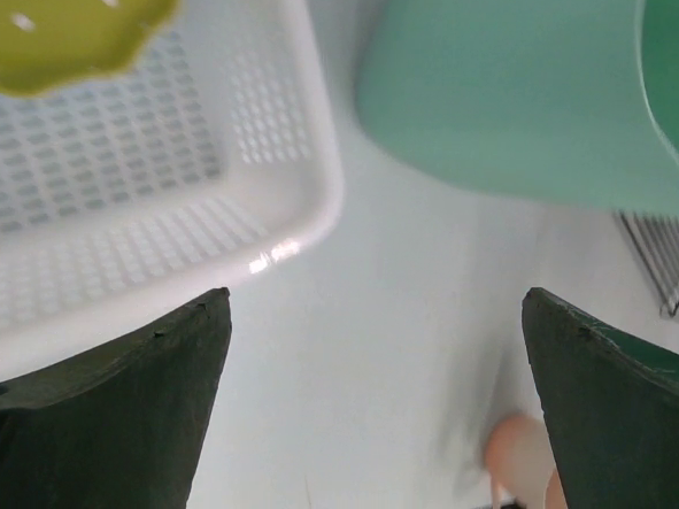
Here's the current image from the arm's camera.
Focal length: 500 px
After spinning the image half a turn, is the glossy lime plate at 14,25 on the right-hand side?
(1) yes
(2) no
1
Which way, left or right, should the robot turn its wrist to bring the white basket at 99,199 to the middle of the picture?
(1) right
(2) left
2
